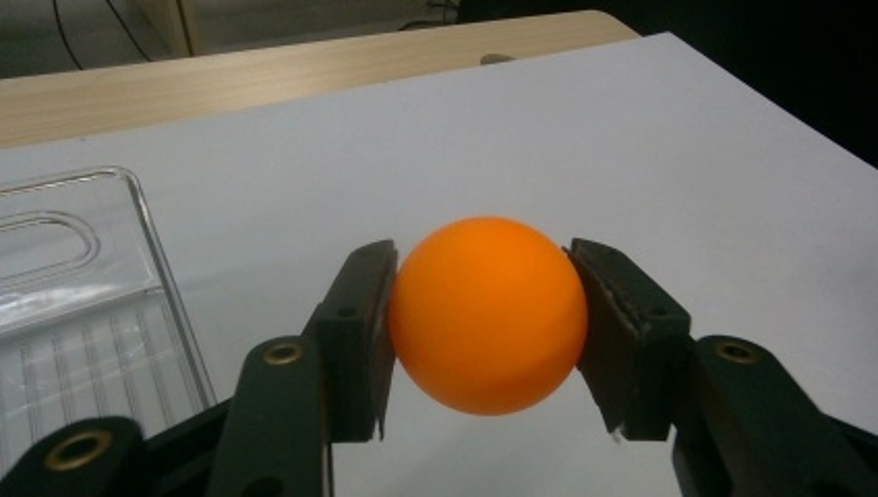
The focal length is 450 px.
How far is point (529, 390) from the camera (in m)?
0.073
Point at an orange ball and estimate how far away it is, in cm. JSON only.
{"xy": [489, 311], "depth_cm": 6.8}
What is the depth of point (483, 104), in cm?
36.3
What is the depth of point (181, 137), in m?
0.274
